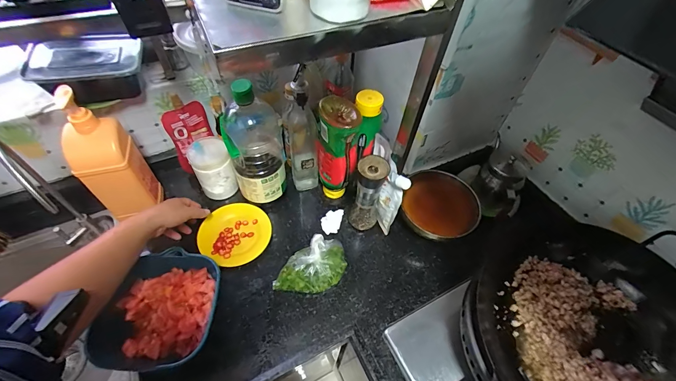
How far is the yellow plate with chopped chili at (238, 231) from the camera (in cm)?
65.6
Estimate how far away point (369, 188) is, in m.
0.610
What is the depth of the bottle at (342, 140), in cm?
65.0
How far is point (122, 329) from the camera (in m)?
0.489
